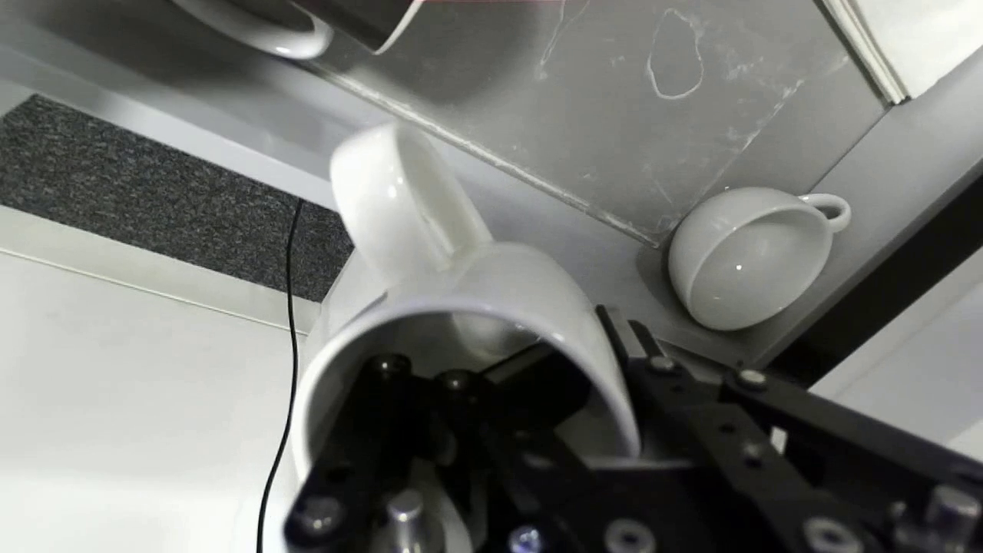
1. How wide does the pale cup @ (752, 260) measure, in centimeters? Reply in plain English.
A grasp on the pale cup @ (752, 260) requires a jaw opening of about 10 cm.
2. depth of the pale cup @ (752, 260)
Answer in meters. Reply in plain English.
The range from the camera to the pale cup @ (752, 260) is 0.37 m.
